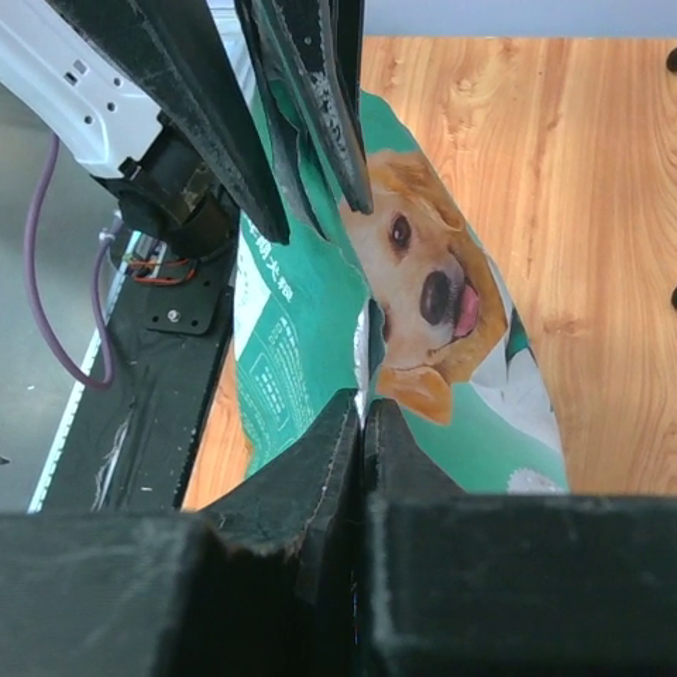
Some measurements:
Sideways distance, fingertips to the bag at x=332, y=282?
Left by 1.2 cm.

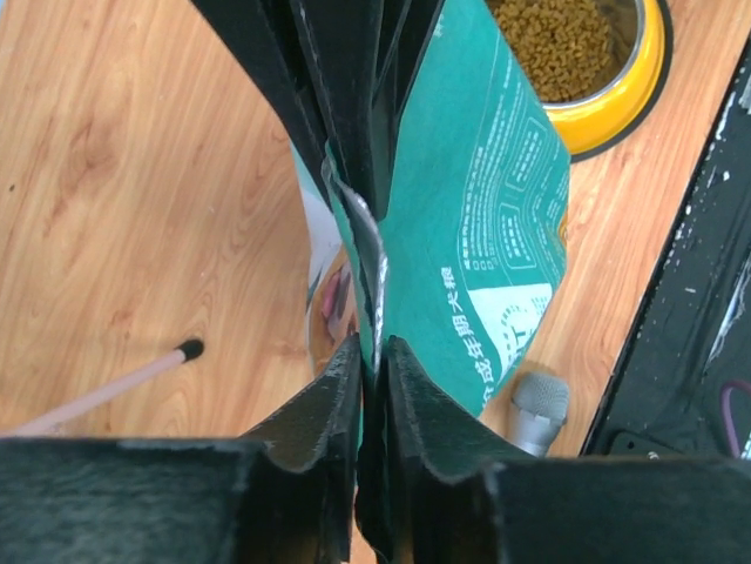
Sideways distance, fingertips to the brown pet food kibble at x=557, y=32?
Right by 15.5 cm.

